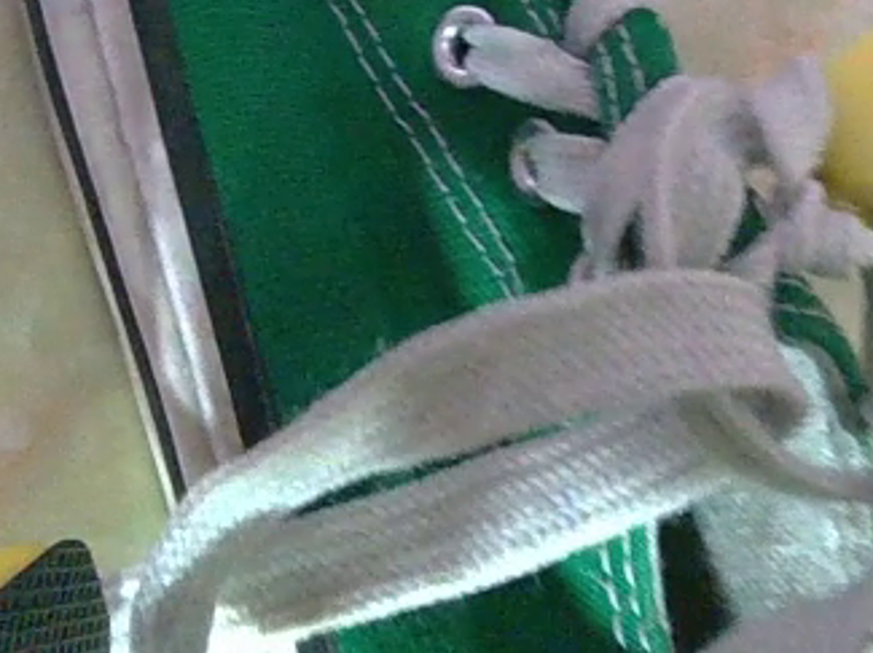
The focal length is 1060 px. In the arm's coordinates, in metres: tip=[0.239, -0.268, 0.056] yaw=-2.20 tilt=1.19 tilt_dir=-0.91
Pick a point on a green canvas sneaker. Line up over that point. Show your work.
Green canvas sneaker: at (495, 420)
Spot straight below the gripper: (570, 536)
Error right in the image ~ -0.018 m
Error up in the image ~ 0.002 m
Image right, in the arm's axes = (cos(yaw), sin(yaw)) = (cos(-2.20), sin(-2.20)) = (-0.589, -0.808)
Image up, in the arm's axes = (-sin(yaw), cos(yaw)) = (0.808, -0.589)
Move = error right * image right + error up * image up = -0.018 * (-0.589, -0.808) + 0.002 * (0.808, -0.589) = (0.012, 0.013) m
Goal = tip + move = (0.239, -0.268) + (0.012, 0.013) = (0.251, -0.255) m
Distance to move = sqrt(0.012**2 + 0.013**2) = 0.018 m
Lined up already (within 0.02 m)? 0.018 < 0.02, so yes
